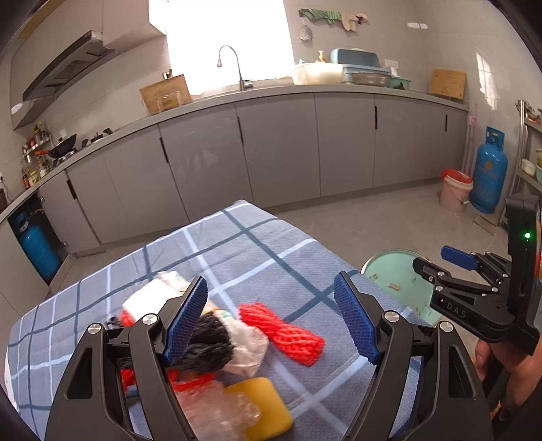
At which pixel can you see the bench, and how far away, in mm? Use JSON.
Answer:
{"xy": [236, 247], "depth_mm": 383}

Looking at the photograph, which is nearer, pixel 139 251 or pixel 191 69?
pixel 139 251

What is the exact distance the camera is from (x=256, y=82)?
1.32 m

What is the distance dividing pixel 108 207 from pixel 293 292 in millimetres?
1387

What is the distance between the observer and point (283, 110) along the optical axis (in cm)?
99.1

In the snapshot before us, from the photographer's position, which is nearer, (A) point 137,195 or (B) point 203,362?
(B) point 203,362

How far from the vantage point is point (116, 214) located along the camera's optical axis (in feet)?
3.73

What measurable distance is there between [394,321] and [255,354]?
0.464 ft

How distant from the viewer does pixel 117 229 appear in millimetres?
1195

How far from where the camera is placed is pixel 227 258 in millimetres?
361

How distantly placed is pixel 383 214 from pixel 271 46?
1.47 metres

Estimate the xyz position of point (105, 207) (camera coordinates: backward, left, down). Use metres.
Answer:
(-1.095, 1.101, -0.102)

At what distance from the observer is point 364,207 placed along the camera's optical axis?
1.29m

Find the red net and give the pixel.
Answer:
(281, 328)

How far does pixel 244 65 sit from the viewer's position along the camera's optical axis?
1.24m

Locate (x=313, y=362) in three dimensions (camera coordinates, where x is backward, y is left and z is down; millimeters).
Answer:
(-187, -48, 151)

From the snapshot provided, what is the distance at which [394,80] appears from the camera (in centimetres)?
107.0

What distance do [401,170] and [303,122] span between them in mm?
850

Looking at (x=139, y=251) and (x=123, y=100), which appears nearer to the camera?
(x=139, y=251)
